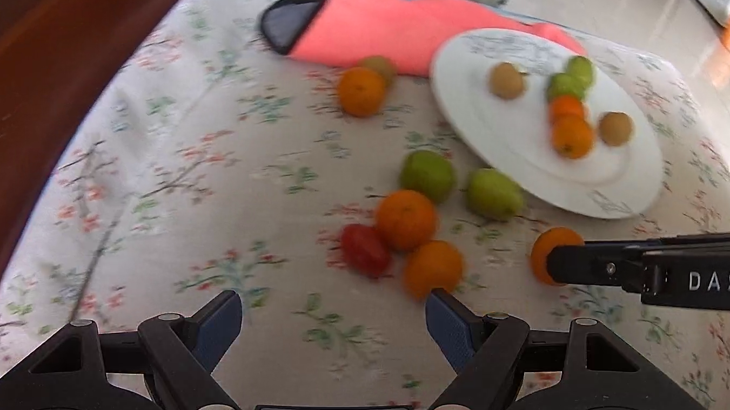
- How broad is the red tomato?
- Looks like 21 millimeters.
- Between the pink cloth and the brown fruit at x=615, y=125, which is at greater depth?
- Farther: the pink cloth
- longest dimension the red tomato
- Somewhere around 30 millimeters.
